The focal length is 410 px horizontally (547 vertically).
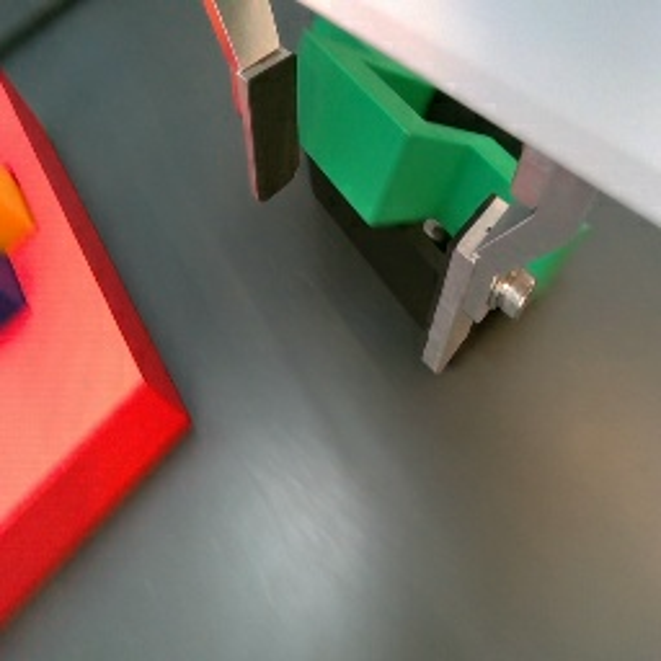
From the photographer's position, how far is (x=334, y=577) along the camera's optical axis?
186mm

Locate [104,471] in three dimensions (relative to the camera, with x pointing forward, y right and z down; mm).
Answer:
(185, -101, 48)

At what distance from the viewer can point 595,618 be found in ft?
0.56

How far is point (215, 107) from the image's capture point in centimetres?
29.2

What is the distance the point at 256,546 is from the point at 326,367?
76 mm

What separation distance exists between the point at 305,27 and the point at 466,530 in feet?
0.94

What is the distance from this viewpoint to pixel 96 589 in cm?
19.6

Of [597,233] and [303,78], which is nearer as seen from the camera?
[303,78]

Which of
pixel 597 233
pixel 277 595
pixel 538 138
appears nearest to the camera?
pixel 538 138

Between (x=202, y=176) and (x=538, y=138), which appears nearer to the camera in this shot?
(x=538, y=138)

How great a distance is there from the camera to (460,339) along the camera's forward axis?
0.13 meters

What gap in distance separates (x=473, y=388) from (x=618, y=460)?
0.07 m

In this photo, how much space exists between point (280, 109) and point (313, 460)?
12.4 cm

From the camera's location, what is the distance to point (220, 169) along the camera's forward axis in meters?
0.27

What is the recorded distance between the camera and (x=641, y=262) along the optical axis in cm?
21.8

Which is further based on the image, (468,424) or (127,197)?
(127,197)

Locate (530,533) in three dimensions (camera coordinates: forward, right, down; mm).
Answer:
(182, 95, 68)

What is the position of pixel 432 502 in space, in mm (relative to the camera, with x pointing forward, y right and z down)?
(192, 52, 60)

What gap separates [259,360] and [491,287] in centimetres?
14.3

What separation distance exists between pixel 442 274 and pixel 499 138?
134 mm

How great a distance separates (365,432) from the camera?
0.21 m

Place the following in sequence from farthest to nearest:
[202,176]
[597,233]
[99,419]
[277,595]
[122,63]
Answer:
[122,63] > [202,176] > [597,233] > [277,595] > [99,419]

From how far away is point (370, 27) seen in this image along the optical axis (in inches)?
3.01
